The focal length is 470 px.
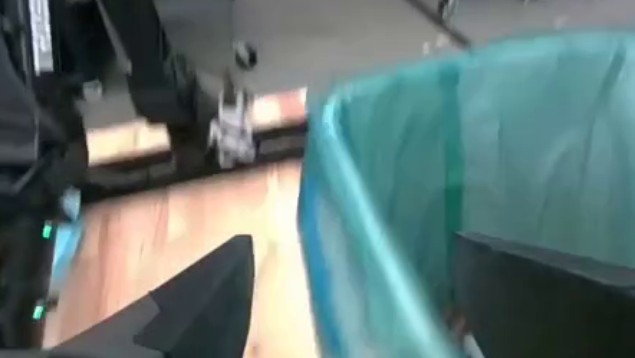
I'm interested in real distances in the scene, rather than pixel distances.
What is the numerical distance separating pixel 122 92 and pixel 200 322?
2.519 m

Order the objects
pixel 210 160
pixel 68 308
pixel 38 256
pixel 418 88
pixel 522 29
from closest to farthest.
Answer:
pixel 418 88, pixel 38 256, pixel 68 308, pixel 210 160, pixel 522 29

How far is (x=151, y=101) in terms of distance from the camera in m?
0.547

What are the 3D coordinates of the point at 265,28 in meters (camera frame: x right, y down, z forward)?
(-0.325, -0.931, 2.848)

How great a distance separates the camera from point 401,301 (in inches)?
5.25

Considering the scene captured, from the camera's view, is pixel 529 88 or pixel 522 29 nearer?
pixel 529 88

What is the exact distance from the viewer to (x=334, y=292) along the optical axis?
6.12 inches

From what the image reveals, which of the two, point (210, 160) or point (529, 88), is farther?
point (210, 160)

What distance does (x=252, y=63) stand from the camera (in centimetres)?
246.8

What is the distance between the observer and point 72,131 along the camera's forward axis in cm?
35.5

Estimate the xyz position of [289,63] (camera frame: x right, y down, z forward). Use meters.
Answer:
(-0.151, -0.614, 2.474)

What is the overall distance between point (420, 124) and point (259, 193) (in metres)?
0.381

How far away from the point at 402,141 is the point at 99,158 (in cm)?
56.3

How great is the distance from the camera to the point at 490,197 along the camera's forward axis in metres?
0.270

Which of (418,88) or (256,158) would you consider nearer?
(418,88)

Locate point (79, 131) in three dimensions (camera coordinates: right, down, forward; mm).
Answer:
(-190, -38, 365)

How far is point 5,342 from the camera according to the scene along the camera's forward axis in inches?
11.78

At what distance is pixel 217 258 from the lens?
0.301 ft

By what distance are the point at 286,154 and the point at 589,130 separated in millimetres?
437

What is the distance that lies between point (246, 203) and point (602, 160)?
1.384 feet

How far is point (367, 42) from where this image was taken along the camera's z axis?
8.498ft

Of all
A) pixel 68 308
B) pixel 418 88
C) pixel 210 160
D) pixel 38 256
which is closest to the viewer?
pixel 418 88

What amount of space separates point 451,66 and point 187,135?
1.449 feet
